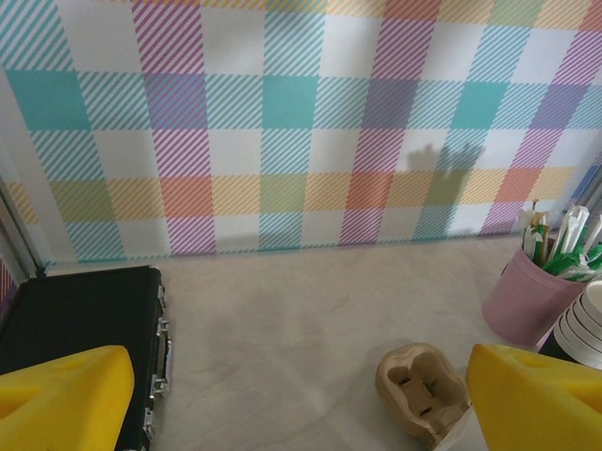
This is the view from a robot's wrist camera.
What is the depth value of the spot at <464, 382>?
~481 mm

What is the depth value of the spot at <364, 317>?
~641 mm

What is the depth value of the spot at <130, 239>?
~697 mm

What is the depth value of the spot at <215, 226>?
~719 mm

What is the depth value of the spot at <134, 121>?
~566 mm

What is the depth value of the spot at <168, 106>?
~562 mm

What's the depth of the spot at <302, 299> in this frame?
~661 mm

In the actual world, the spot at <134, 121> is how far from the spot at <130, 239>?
~236 mm

